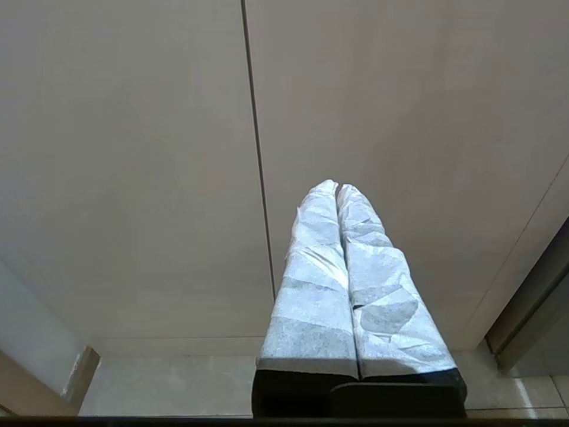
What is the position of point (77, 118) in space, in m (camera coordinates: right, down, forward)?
(-0.282, -0.130, 0.540)

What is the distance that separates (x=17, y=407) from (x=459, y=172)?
99.0cm

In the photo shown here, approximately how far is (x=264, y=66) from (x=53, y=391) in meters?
0.952

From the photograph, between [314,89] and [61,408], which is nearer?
[314,89]

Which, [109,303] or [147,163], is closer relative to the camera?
[147,163]

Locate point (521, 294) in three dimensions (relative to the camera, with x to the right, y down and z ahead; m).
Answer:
(0.530, 0.181, 0.828)

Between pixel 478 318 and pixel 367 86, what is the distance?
0.676 m

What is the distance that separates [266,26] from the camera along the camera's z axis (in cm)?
44.3

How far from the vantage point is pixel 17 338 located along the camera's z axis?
851 millimetres

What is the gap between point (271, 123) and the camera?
537 mm

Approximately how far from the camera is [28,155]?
58.8 centimetres

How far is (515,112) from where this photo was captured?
50.9 cm

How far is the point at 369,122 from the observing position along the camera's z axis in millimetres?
528

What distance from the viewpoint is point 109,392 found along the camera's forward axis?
105.1cm

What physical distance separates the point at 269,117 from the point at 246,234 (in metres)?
0.249

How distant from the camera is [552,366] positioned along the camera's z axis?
872mm

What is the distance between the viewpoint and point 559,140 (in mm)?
538

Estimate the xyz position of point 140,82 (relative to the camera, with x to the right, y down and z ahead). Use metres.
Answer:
(-0.182, -0.167, 0.499)

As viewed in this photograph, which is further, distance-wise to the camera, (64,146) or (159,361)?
(159,361)

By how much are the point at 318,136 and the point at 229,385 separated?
0.766 metres

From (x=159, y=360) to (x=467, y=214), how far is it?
0.903 meters
